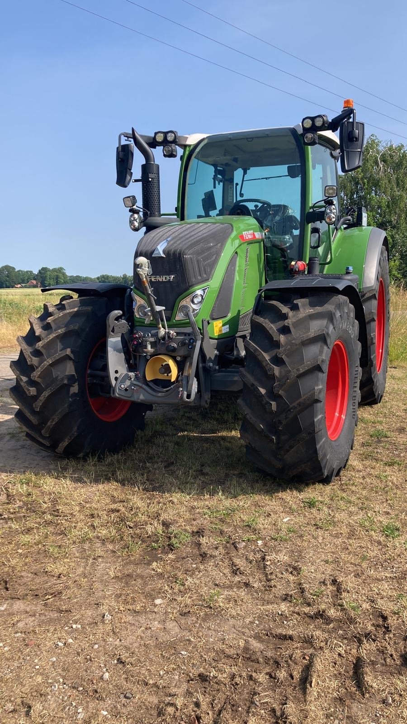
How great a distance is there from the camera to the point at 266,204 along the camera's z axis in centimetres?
511

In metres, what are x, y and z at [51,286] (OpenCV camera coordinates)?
(-1.26, -0.62, 4.96)

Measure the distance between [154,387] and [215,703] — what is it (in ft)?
7.44

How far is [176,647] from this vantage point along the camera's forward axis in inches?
95.6

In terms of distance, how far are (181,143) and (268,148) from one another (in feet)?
2.64

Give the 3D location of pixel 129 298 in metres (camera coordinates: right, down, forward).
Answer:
(-0.60, -0.51, 4.82)

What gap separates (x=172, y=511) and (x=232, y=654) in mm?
1354

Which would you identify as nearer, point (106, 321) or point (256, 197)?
point (106, 321)

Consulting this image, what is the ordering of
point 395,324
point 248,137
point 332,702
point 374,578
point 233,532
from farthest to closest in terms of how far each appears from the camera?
point 395,324 > point 248,137 > point 233,532 > point 374,578 > point 332,702

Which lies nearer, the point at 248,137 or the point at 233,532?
the point at 233,532

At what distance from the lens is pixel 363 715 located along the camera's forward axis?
6.75 ft

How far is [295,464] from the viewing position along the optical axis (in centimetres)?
376

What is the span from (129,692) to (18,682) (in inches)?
16.8

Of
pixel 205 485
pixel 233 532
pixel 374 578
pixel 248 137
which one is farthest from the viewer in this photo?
pixel 248 137

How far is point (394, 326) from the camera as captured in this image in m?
10.1

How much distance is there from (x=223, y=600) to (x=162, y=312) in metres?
1.95

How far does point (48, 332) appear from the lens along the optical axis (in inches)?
170

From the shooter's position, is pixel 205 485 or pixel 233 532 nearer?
pixel 233 532

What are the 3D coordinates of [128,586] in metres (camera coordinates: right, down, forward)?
(-0.36, 1.09, 2.91)

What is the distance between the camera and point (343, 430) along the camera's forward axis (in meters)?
4.25

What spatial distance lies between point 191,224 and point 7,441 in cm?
251

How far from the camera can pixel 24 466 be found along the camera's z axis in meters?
4.61

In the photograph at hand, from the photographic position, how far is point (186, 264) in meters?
4.06
